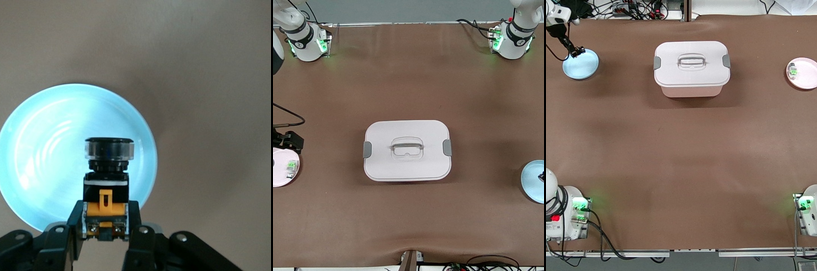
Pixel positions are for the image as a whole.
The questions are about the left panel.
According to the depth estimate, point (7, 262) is 4 inches from the camera.
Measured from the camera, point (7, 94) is 9 inches away.
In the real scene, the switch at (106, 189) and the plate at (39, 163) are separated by 6 inches, point to point.
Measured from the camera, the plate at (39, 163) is 10 inches away.
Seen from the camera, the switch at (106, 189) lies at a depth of 5 inches.
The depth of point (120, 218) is 5 inches.
